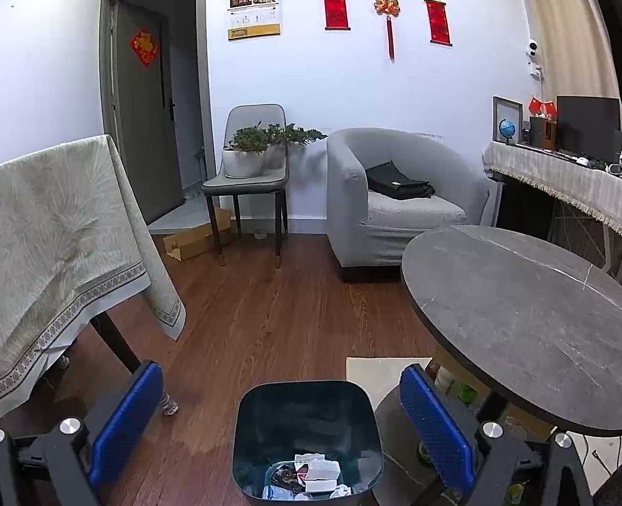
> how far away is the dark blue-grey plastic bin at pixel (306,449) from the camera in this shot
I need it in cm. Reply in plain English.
The dark blue-grey plastic bin at pixel (306,449) sits 57.9 cm from the camera.
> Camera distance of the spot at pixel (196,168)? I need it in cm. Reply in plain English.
Looking through the camera, the spot at pixel (196,168) is about 306.8 cm away.
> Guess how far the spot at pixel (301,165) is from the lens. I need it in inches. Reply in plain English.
From the lens, the spot at pixel (301,165) is about 69.5 in away.
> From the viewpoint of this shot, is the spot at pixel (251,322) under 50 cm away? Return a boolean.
False
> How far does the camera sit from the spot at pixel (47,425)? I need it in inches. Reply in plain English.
Along the camera's viewing axis, the spot at pixel (47,425) is 20.9 in out.
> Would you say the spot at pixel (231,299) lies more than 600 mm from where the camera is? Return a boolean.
True
